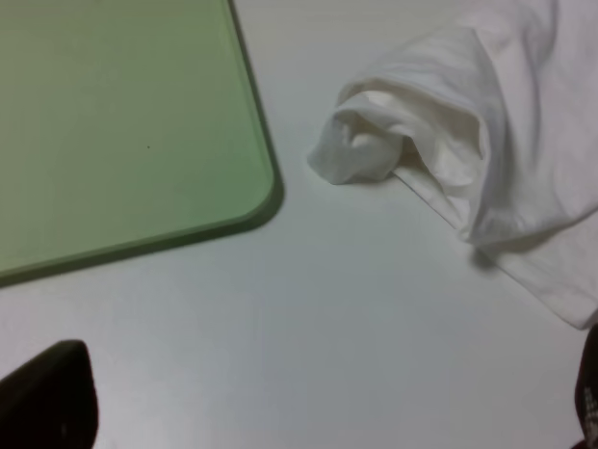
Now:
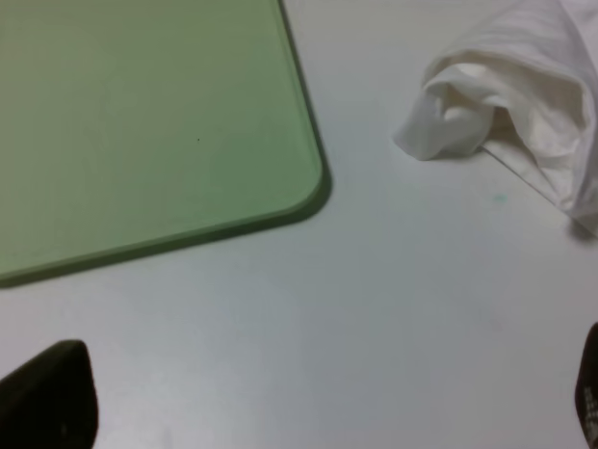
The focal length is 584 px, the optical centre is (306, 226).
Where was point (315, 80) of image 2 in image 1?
[269, 88]
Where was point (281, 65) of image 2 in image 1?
[235, 72]
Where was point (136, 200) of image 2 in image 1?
[83, 209]
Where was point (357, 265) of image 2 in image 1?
[310, 274]
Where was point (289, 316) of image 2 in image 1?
[241, 326]
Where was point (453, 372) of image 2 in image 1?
[403, 380]
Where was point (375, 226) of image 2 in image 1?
[328, 235]
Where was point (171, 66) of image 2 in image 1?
[122, 72]
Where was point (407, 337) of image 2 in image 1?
[359, 346]
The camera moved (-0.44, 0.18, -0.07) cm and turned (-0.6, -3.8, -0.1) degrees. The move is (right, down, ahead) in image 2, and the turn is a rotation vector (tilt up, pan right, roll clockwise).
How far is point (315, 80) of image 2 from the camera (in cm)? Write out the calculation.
In image 1: (269, 88)
Lens distortion: small
With the camera's turn undone = (269, 88) rotated by (0.6, 3.8, 0.1) degrees = (308, 82)
Shift in x = 308 - 315 = -7 px, too small to triangulate
Depth ≈ 40.1 cm
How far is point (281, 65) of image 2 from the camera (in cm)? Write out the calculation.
In image 1: (235, 72)
Lens distortion: small
With the camera's turn undone = (235, 72) rotated by (0.6, 3.8, 0.1) degrees = (274, 66)
Shift in x = 274 - 281 = -7 px, too small to triangulate
Depth ≈ 40.1 cm
